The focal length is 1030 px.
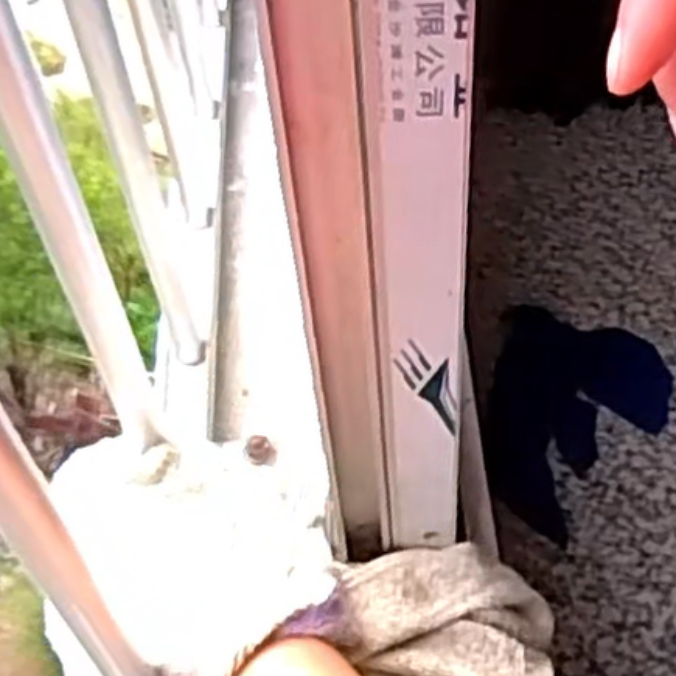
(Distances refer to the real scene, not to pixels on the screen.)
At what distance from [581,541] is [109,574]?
0.531 metres

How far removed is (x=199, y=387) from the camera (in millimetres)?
622

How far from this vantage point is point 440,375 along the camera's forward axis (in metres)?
0.391

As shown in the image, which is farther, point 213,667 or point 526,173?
point 526,173

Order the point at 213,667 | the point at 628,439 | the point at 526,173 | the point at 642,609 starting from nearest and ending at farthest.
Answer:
the point at 213,667 → the point at 642,609 → the point at 628,439 → the point at 526,173

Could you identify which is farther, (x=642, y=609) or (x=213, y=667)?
(x=642, y=609)

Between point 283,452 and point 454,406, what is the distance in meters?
0.207

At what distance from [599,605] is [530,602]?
39.2cm

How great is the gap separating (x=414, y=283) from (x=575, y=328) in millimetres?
718

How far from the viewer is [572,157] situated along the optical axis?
47.32 inches

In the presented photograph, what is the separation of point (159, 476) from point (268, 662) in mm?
106

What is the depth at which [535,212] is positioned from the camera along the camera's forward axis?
45.38 inches

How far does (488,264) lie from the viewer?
110.3 centimetres

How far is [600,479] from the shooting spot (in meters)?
0.928

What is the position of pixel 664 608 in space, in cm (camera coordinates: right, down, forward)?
(27.6, 22.8, 84.9)

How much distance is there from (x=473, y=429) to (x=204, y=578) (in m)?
0.211

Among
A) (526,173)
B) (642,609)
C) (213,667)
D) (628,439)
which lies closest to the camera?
(213,667)

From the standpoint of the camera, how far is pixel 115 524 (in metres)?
0.474

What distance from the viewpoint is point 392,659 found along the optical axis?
1.538ft

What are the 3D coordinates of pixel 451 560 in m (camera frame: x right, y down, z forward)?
(0.055, 0.106, 0.488)

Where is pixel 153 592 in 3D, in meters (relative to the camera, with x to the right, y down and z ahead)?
(-0.078, 0.109, 0.450)

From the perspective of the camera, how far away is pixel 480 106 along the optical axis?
1257 millimetres
